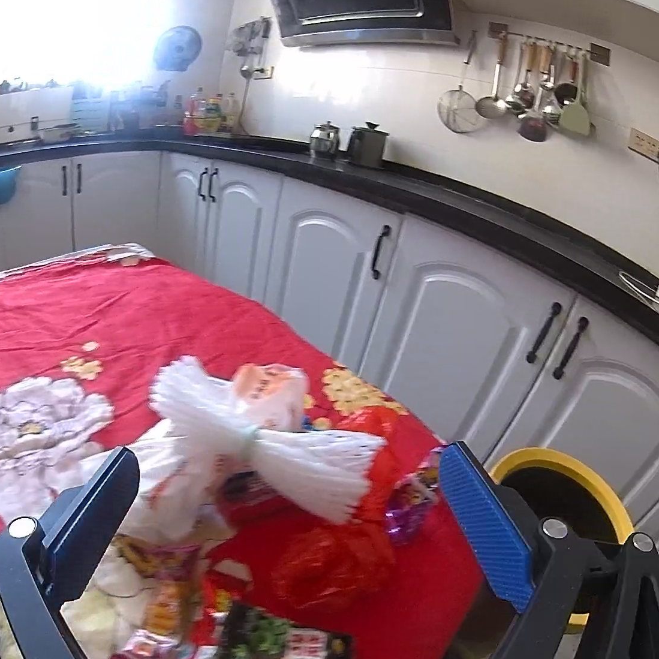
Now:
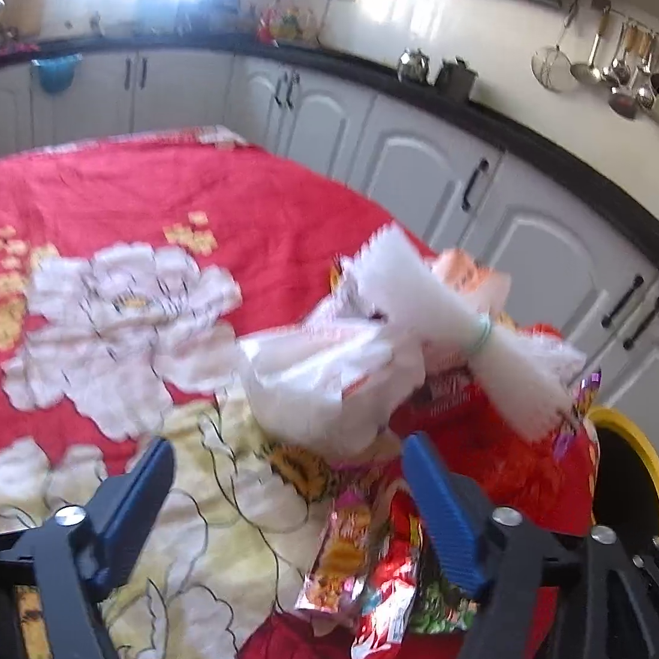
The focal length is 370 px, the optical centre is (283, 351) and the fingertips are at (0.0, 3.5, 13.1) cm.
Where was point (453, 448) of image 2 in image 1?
[284, 531]
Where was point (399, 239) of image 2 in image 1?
[182, 370]
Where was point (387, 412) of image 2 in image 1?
[194, 508]
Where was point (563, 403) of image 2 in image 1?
[352, 489]
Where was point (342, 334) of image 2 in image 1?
[155, 449]
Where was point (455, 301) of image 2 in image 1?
[220, 419]
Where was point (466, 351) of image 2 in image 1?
[238, 457]
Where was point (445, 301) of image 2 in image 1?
[210, 421]
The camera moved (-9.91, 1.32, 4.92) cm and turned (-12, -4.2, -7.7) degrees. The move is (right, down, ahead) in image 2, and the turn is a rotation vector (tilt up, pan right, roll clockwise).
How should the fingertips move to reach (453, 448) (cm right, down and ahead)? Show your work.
Match in image 1: (284, 531)
Lens distortion: too large to triangulate
Estimated depth: about 20.4 cm
Right of the camera: about 10.4 cm
Down from the camera: about 6.0 cm
From the fingertips = (right, down, depth) - fingertips = (10.4, 6.0, 20.4) - (0.0, 3.5, 13.1) = (10.4, 2.5, 7.3) cm
Between the fingers? no
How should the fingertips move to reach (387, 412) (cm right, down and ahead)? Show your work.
Match in image 1: (194, 508)
Lens distortion: too large to triangulate
Estimated depth: about 17.7 cm
Right of the camera: about 5.2 cm
Down from the camera: about 3.0 cm
From the fingertips = (right, down, depth) - fingertips = (5.2, 3.0, 17.7) - (0.0, 3.5, 13.1) = (5.2, -0.5, 4.6) cm
Between the fingers? no
